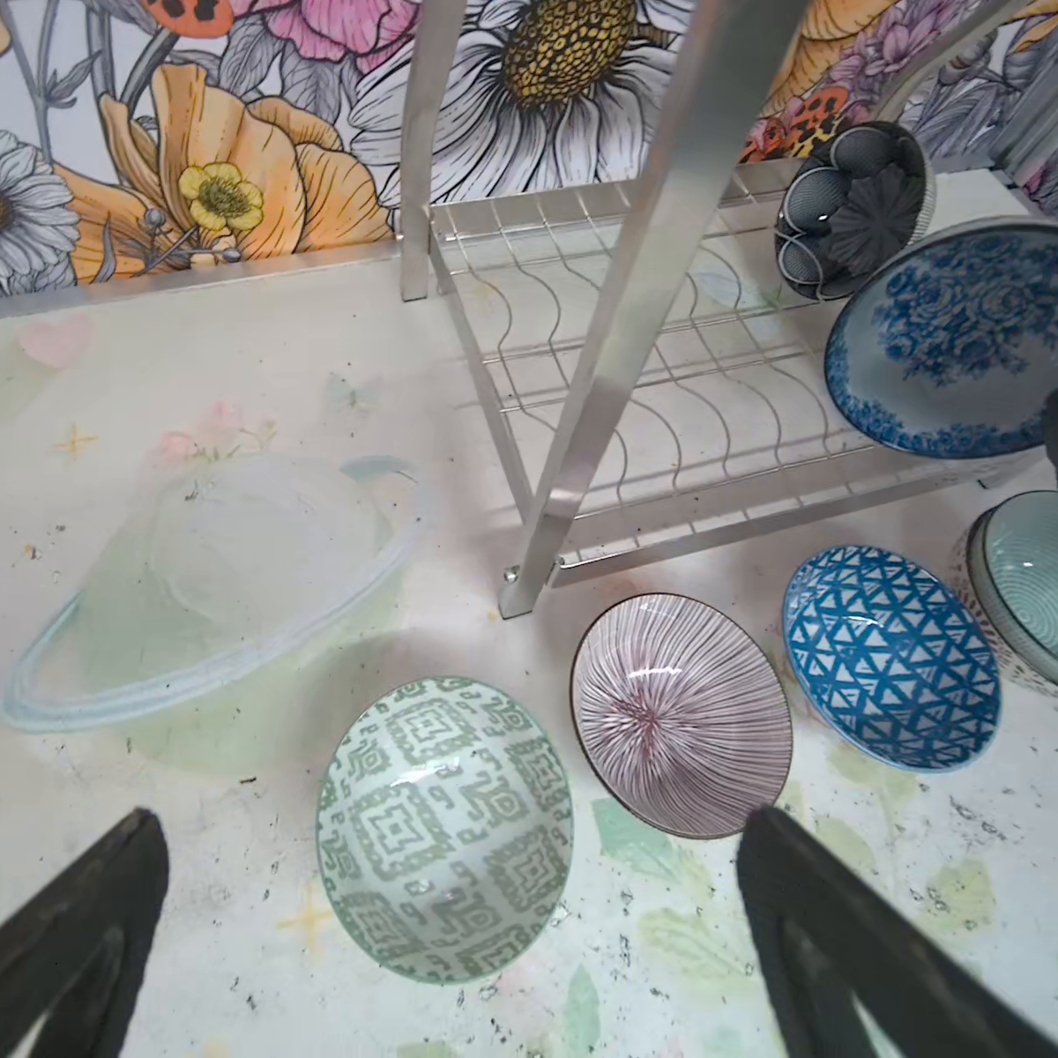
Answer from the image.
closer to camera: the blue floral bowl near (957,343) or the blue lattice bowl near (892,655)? blue floral bowl
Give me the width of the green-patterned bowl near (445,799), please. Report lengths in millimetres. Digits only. 119
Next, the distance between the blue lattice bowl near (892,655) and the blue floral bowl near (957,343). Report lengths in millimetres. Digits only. 172
